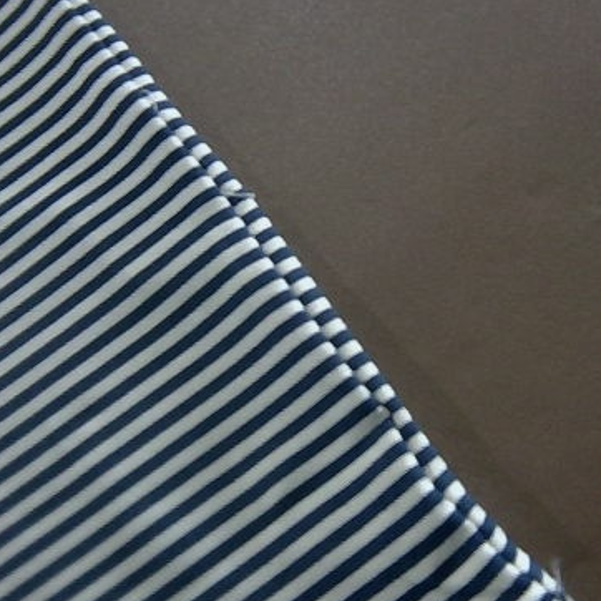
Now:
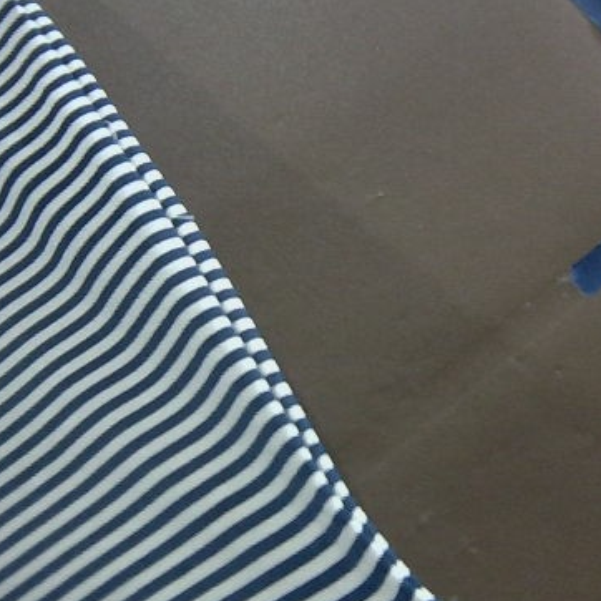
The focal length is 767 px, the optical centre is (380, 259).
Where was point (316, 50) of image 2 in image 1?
[511, 37]
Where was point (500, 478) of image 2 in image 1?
out of view
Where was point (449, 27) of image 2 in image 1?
out of view
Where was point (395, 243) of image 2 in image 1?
out of view
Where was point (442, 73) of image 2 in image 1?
out of view
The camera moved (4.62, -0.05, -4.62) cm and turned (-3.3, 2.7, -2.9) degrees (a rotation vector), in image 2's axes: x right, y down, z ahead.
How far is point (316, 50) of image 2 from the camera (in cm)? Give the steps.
In image 1: (511, 37)
Lens distortion: small
Without the rotation = (511, 37) rotated by (3.3, -2.7, 2.9) degrees = (488, -4)
Disparity in x = 488 - 316 = 172 px
Pixels from centre = 488 - 380 = 108 px
Depth = (focal length * move right - pixels from centre * move ahead) / disparity = (767 * 4.62 - 108 * (-4.62)) / 172 = (3543.54 - (-498.96)) / 172 = 4042.5 / 172 = 23.5 cm
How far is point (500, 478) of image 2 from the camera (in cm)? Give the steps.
In image 1: out of view, so can't triangulate
Estimated depth ≈ 21.2 cm
